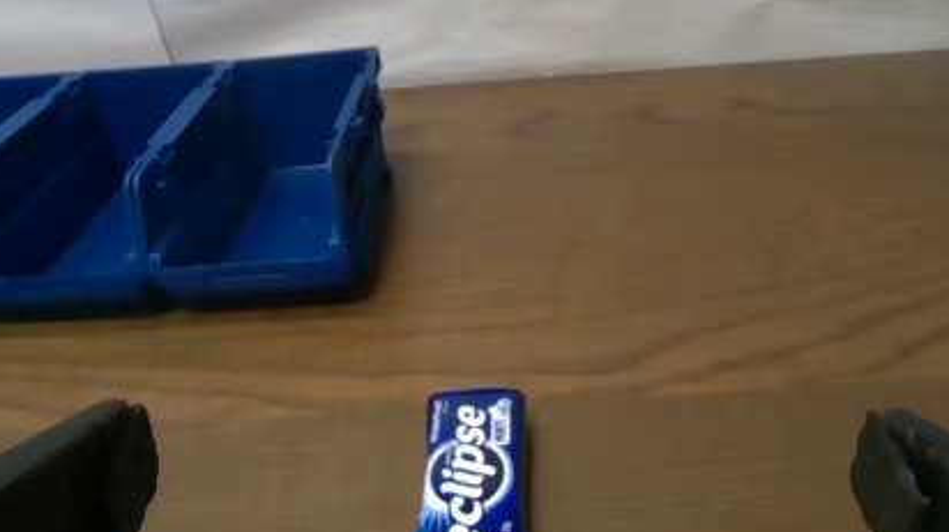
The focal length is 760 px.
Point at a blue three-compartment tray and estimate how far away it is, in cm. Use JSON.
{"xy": [155, 185], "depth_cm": 36.2}
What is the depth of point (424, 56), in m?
0.608
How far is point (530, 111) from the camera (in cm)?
57.0
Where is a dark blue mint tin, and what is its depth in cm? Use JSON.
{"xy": [473, 517], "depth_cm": 25.3}
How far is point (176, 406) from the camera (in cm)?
33.7
